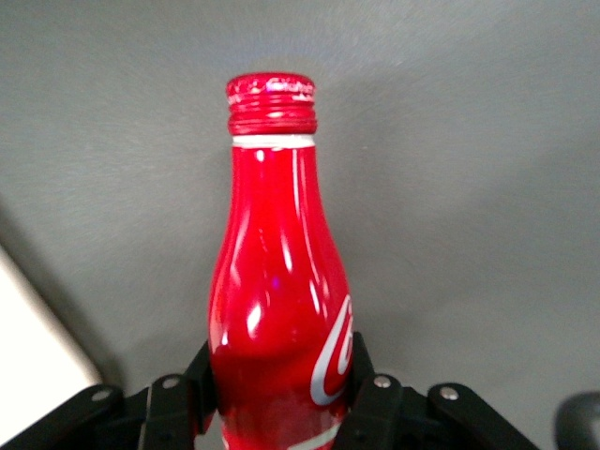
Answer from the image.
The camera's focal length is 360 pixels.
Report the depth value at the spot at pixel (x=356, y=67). 172 millimetres.
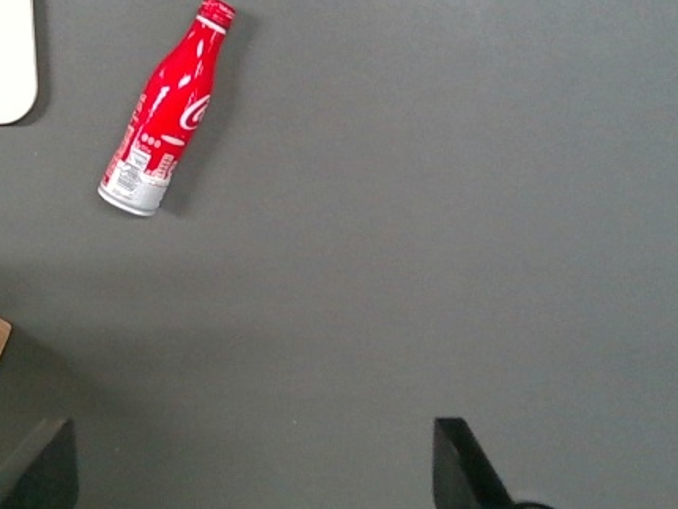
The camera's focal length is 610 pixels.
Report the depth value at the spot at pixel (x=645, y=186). 565 millimetres.
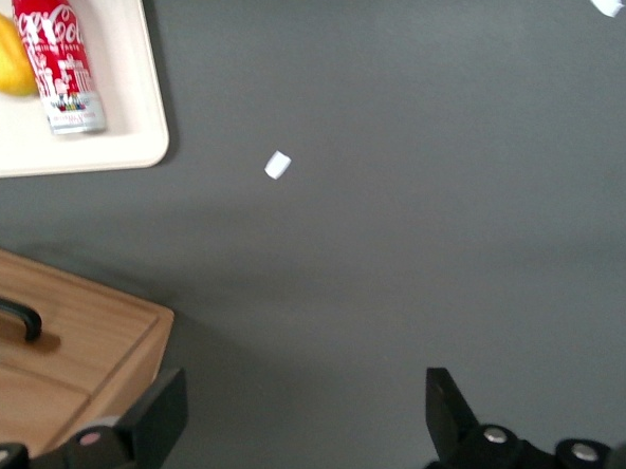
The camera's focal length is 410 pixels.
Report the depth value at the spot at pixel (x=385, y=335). 536 millimetres.
